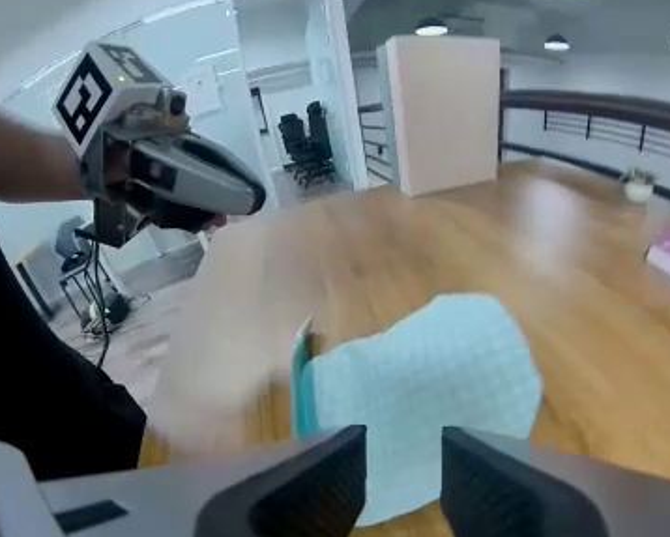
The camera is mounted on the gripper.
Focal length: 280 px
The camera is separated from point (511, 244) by 36 centimetres.
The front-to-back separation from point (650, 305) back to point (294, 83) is 413 centimetres.
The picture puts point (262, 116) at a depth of 450 centimetres.
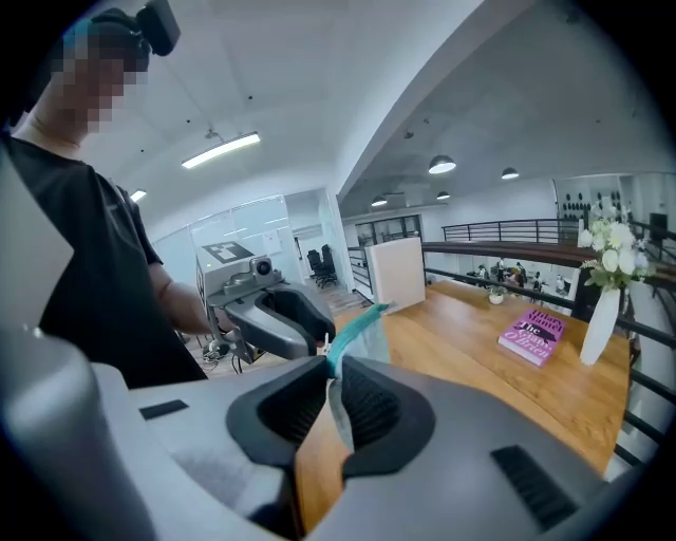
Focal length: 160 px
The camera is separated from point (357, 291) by 335 centimetres.
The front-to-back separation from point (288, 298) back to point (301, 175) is 264 centimetres.
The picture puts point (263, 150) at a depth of 248 centimetres.
